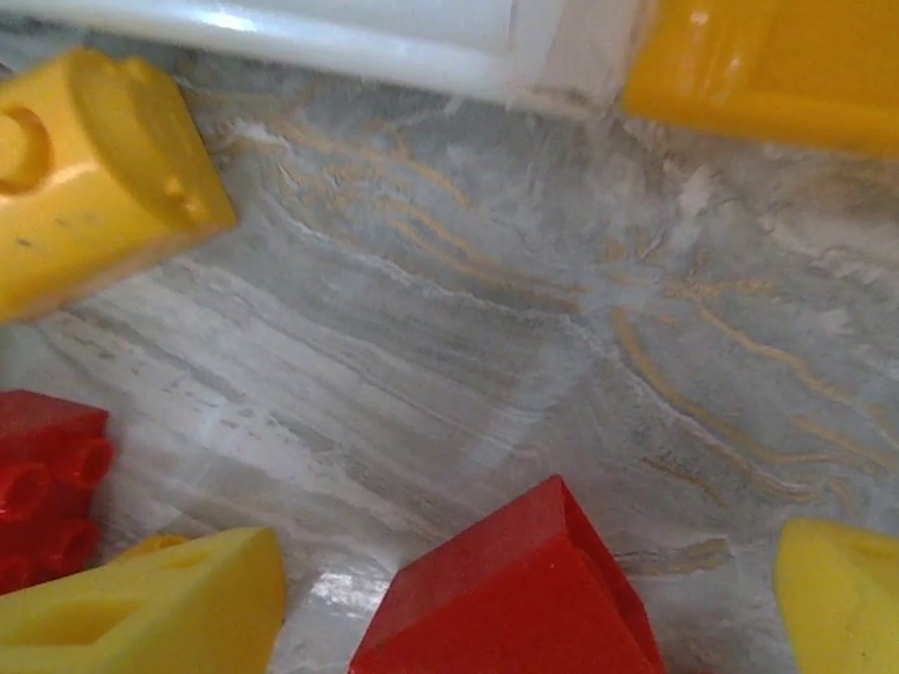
Input: Distance between end-effector fingertips and the orange-yellow lego seen at [109, 184]? Roughly is fine.
Output: ~0.08 m
